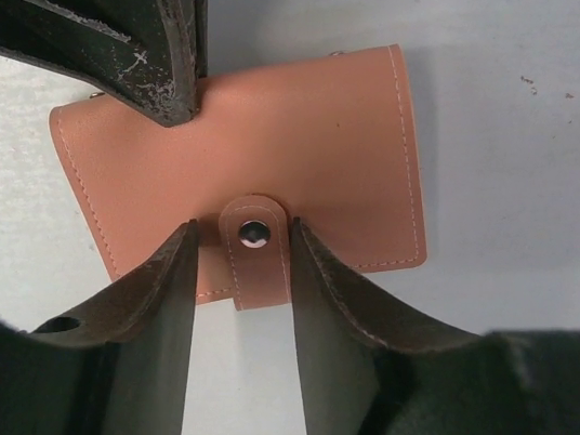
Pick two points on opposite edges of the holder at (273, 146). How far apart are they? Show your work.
Physical size ≈ 10.3 cm
Edge pixels: (86, 218), (416, 160)
Size in pixels = √((416 − 86)² + (218 − 160)²) = 335 px
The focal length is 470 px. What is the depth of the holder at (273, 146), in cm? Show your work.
Distance from the camera = focal length × physical size / size in pixels = 470 × 10.3 / 335 = 14.5 cm
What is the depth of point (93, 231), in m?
0.15
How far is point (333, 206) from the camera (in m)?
0.14
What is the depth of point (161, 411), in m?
0.07
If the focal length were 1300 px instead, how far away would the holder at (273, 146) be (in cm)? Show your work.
Distance from the camera = focal length × physical size / size in pixels = 1300 × 10.3 / 335 = 40.0 cm
